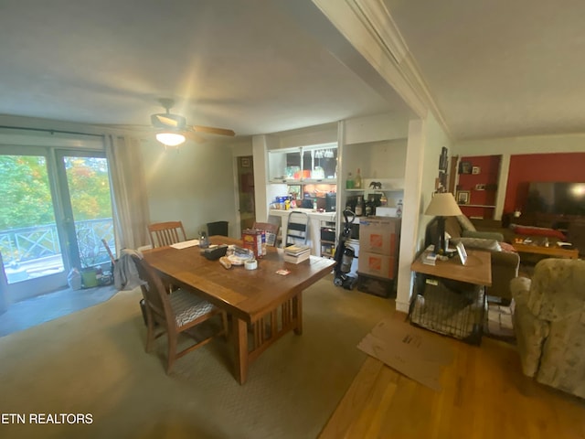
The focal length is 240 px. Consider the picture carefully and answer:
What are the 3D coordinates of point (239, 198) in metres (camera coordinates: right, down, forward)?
(-1.22, -0.48, 5.48)

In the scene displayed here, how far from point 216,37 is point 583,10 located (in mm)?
1770

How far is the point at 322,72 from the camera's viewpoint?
5.76 feet

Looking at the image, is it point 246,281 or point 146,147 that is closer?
point 246,281

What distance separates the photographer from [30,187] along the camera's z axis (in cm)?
301

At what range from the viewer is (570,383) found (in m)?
1.50

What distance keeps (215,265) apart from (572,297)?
246 centimetres

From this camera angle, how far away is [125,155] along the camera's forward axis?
3.54 metres

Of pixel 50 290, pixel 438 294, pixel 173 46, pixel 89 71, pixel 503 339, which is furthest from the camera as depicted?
pixel 50 290

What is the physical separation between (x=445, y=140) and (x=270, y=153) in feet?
9.45

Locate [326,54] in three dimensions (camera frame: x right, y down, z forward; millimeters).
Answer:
(215, -1036, 1485)

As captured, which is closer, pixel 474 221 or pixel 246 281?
pixel 246 281

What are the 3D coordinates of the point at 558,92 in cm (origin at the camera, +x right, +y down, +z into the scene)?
(236, -112, 210)

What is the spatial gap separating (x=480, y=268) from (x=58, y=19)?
341 cm

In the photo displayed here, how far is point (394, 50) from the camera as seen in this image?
4.49 ft

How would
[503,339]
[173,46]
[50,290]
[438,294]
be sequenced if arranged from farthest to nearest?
[50,290]
[438,294]
[503,339]
[173,46]

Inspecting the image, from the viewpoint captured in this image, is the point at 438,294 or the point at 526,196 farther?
the point at 526,196

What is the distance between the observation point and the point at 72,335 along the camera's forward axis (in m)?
2.30

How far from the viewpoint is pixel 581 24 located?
3.85 ft

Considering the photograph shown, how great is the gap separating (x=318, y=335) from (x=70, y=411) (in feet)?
6.10

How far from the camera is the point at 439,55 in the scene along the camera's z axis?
148 cm

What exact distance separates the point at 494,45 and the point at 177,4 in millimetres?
1702

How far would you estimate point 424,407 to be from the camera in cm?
155
